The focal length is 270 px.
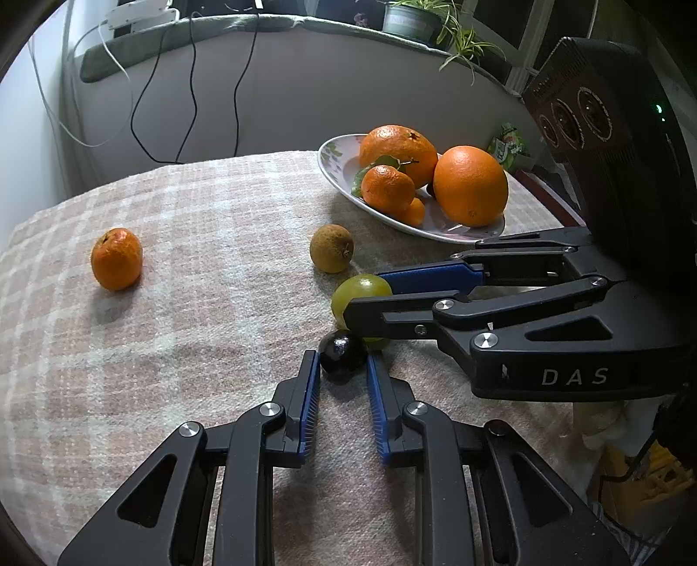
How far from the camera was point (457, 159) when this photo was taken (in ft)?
0.590

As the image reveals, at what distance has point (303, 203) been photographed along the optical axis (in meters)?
0.213

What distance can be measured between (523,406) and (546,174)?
3.970ft

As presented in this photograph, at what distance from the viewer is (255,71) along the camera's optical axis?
14.33 inches

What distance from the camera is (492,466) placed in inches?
2.12

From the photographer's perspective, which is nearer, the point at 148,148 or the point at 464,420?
the point at 464,420

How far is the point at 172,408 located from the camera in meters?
0.099

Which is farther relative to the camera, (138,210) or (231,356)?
(138,210)

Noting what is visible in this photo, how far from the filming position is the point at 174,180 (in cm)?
20.7

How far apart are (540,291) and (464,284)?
55mm

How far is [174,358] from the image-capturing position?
0.114 metres

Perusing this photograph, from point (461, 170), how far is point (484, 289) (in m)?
0.092

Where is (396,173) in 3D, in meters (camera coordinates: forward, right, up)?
(0.167, 0.036, 0.078)

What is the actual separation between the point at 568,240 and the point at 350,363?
0.417 ft

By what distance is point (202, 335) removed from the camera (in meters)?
0.126

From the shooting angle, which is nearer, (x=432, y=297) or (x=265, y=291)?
(x=432, y=297)

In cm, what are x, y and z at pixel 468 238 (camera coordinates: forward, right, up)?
(17.7, 9.0, 3.6)
